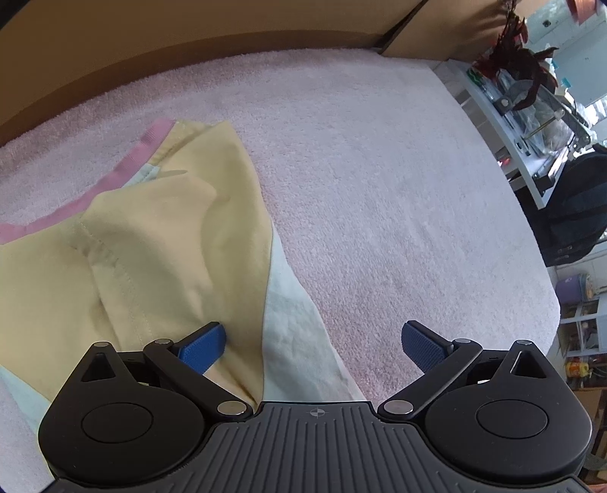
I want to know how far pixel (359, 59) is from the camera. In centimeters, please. 25
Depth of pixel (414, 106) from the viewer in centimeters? 27
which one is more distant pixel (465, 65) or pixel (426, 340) pixel (465, 65)
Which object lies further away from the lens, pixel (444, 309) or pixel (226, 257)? pixel (444, 309)
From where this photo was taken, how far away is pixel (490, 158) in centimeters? 31
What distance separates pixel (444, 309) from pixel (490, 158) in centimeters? 24
